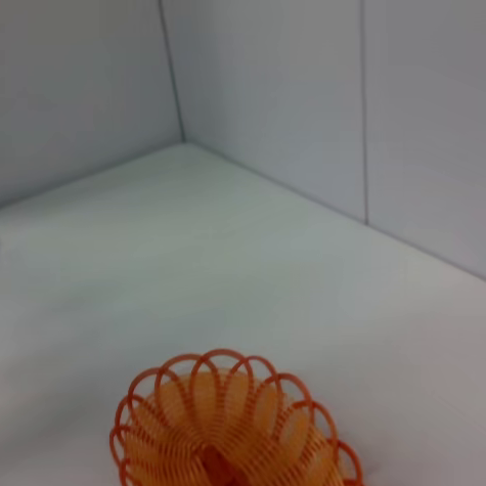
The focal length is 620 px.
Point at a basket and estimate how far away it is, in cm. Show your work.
Location: (218, 427)
Edge pixels: (116, 420), (332, 420)
Apparent size = 332 - 116 = 216 px
Actual size ~ 15.3 cm
Distance = focal length * actual size / apparent size = 620 * 15.3 / 216 = 43.9 cm
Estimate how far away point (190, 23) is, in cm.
80.5
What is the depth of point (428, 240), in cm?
55.8
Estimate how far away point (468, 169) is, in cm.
49.4
